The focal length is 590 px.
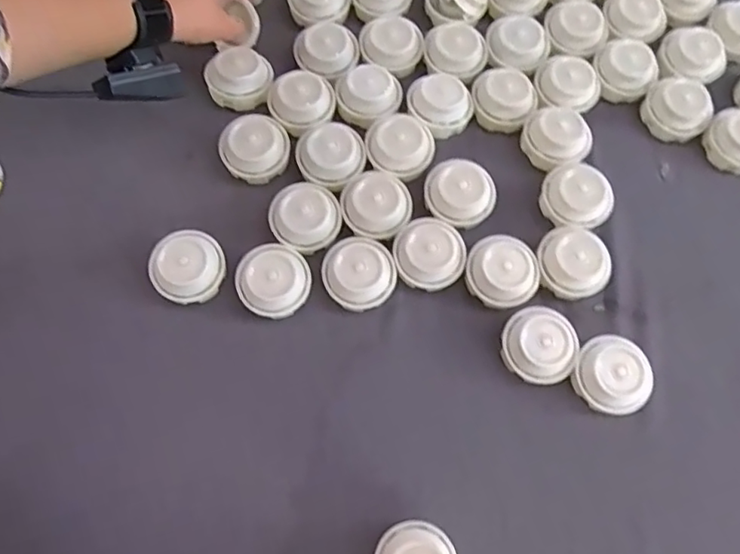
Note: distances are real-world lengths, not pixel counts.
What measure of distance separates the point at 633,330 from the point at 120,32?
1.717ft

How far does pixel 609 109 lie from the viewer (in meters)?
0.64

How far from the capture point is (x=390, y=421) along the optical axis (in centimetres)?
50.7

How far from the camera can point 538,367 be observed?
0.51 m

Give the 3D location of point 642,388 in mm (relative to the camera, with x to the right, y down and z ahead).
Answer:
(229, 94, 503)

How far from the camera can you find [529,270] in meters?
0.54

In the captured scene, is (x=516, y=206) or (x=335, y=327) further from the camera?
(x=516, y=206)

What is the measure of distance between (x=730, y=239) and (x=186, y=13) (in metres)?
0.58

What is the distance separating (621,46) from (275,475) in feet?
1.82

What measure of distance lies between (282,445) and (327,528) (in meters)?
0.08

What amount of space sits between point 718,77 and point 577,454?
43.5 cm

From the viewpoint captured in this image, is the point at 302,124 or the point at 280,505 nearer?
the point at 280,505

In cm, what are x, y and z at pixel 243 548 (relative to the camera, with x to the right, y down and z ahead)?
(-10.7, 22.8, 49.7)

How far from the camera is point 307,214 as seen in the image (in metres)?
0.54

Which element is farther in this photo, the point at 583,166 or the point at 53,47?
the point at 583,166

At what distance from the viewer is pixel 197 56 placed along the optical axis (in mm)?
615

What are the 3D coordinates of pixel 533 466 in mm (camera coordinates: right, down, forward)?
(140, 162, 510)

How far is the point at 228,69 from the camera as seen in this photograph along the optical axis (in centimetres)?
59.1

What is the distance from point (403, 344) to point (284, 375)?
0.11 meters

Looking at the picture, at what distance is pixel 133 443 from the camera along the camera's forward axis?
1.774 feet

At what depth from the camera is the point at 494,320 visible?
1.788 ft
